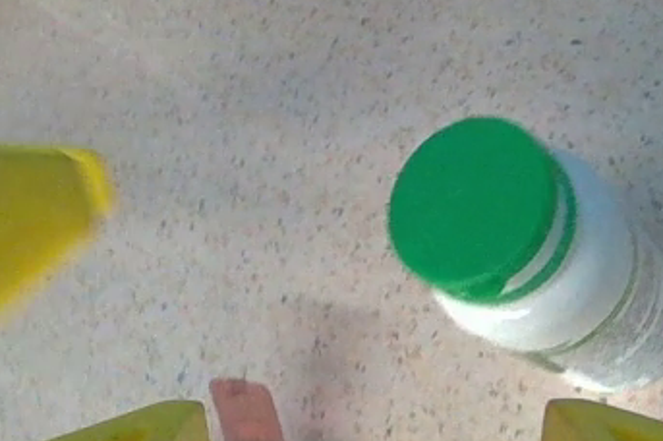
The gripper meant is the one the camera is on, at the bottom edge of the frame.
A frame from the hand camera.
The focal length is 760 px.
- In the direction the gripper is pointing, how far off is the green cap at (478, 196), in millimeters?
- About 73 millimeters.
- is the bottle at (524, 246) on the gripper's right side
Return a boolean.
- True
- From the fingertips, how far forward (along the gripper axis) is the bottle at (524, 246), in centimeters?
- About 5.9 centimeters.
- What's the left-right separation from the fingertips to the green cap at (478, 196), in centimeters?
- 2.3 centimeters to the right.
